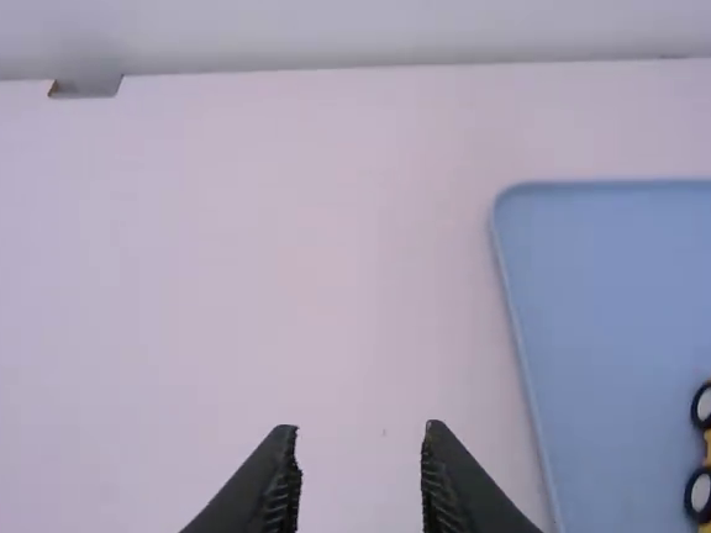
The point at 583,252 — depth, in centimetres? 33.3 centimetres
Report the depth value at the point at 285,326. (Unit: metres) 0.306 metres
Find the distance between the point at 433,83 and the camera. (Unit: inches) 17.6 inches
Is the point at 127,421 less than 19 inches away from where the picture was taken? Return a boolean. True
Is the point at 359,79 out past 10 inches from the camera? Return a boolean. True
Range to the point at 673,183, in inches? 14.3 inches
